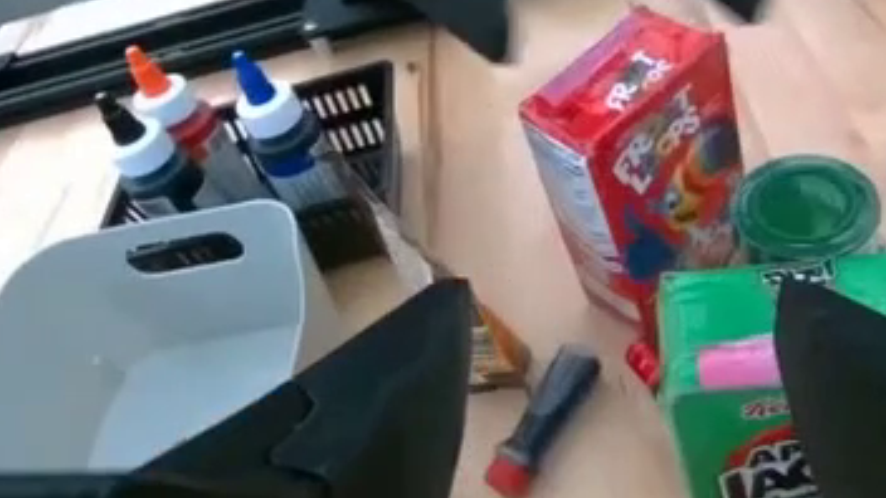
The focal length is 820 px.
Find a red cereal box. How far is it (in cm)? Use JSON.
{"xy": [630, 124], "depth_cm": 28.7}
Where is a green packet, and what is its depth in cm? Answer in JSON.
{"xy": [736, 441], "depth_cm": 21.4}
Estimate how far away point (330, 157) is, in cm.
40.4
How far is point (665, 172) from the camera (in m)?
0.314
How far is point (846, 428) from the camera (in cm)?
8.6
